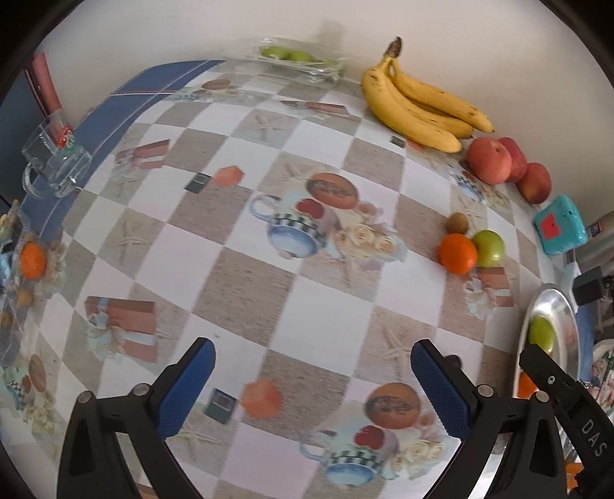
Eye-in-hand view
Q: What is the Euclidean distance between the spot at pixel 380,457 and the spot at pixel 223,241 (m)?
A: 0.222 m.
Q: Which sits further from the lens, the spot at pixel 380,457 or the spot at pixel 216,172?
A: The spot at pixel 216,172.
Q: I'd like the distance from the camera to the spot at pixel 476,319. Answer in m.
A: 0.191 m.
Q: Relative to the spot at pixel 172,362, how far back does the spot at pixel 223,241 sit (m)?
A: 0.039 m.
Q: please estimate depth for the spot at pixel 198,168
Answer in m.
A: 0.209 m.
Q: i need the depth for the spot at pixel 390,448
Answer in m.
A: 0.142 m.
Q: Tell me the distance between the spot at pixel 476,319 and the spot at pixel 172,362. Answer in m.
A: 0.276 m.
